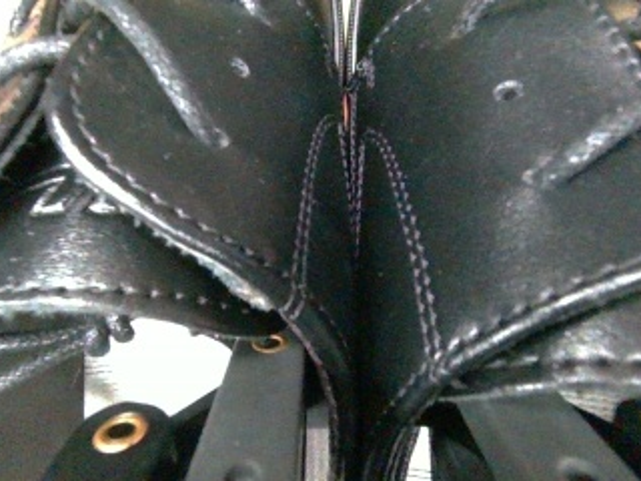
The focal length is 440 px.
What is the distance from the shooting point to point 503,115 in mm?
77

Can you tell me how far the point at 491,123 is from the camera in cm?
7.8

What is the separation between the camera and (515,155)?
7.2 cm

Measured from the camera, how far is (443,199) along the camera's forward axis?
76 mm

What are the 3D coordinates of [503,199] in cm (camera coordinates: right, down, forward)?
(2.9, -0.6, 6.9)

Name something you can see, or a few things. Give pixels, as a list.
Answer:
- shoes (361, 201)

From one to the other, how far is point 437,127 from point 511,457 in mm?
59

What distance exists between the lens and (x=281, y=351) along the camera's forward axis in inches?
2.83

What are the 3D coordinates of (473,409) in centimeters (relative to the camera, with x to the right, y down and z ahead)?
(2.1, 2.3, 6.0)

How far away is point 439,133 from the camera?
8.5 centimetres

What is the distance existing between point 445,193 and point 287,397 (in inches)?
1.70

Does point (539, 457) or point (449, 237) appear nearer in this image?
point (539, 457)

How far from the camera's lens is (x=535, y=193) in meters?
0.07

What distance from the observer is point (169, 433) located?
0.06m
